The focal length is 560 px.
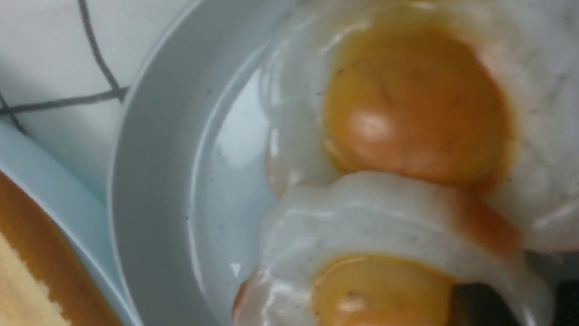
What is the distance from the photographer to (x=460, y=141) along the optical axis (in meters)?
0.107

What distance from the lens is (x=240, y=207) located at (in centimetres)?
18.1

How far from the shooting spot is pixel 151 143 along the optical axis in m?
0.173

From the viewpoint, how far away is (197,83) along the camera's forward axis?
0.164 metres

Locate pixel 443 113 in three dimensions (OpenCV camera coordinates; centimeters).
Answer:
(2.9, -0.9, 10.7)

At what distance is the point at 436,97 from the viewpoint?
10.7cm

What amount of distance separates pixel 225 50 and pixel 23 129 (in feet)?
0.334

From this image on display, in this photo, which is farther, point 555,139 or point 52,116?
point 52,116

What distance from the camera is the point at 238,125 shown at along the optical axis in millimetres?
167

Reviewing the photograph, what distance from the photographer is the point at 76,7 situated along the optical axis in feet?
0.578

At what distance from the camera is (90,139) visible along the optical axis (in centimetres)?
20.1

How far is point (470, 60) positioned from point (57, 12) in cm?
13.3

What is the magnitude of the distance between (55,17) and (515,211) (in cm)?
14.9

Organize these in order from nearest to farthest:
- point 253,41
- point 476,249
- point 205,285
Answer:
point 476,249
point 253,41
point 205,285

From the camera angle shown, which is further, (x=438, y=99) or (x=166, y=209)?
(x=166, y=209)

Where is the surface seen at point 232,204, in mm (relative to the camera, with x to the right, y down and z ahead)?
(-19, 13, 182)

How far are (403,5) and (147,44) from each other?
87 millimetres

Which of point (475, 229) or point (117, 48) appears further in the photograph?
point (117, 48)

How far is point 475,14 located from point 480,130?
22 mm

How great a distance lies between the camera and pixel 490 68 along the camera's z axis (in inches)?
4.25

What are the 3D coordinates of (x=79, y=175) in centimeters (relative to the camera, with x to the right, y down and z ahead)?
(-7.9, 0.5, 21.2)

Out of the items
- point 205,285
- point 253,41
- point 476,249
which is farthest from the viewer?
point 205,285
